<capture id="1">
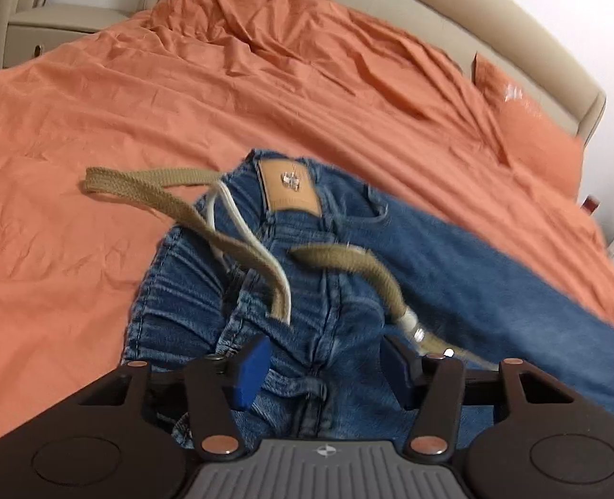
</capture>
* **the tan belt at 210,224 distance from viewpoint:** 0.216 metres.
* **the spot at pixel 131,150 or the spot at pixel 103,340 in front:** The spot at pixel 103,340.
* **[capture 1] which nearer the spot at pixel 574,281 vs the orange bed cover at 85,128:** The orange bed cover at 85,128.
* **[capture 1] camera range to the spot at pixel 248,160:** 0.313 metres.
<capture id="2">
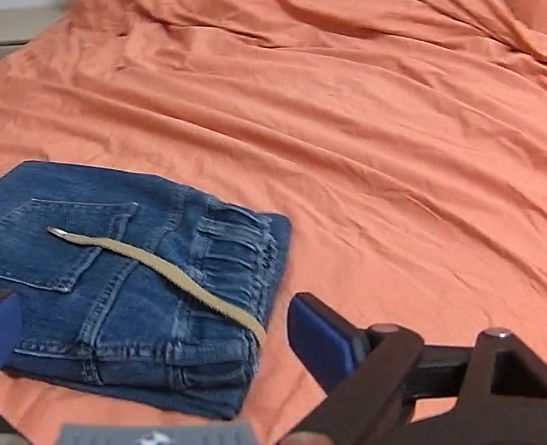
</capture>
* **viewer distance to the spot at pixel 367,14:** 0.928 metres.
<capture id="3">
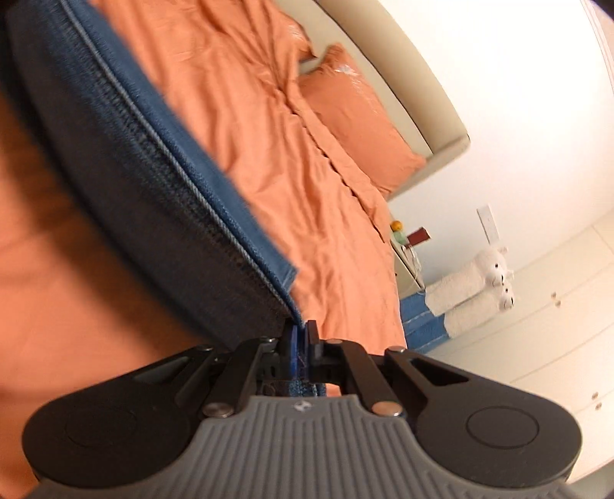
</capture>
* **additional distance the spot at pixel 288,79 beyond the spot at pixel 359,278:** 0.204 metres.
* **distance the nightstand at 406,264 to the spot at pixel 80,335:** 1.471 metres.
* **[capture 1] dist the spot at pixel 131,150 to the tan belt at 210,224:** 0.112 metres.
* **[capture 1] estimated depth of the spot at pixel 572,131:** 1.253 metres.
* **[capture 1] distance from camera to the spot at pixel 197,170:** 0.270 metres.
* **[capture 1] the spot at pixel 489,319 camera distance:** 0.306 metres.
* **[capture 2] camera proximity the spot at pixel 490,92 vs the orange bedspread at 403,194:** The orange bedspread at 403,194.
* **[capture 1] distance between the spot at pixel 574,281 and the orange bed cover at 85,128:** 0.763 metres.
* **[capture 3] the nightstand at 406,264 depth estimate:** 1.449 metres.
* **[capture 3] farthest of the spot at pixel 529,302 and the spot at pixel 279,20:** The spot at pixel 529,302.
